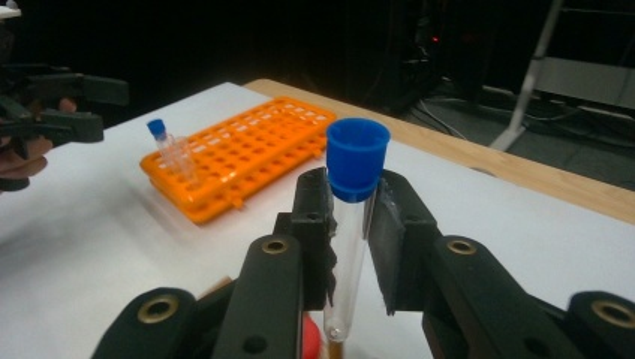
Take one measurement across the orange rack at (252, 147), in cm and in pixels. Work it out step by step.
Physical size ≈ 24.0 cm
Edges: (163, 194), (335, 117)
Size in pixels = sqrt((335 - 163)^2 + (194 - 117)^2) = 188 px
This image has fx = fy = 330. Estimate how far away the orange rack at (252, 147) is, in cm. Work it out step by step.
Depth = focal length * physical size / size in pixels = 330 * 24.0 / 188 = 42.1 cm
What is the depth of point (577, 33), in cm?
147.9
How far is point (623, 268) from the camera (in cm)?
29.1
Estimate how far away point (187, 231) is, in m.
0.364
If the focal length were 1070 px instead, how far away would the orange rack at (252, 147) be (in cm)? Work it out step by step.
Depth = focal length * physical size / size in pixels = 1070 * 24.0 / 188 = 136.6 cm
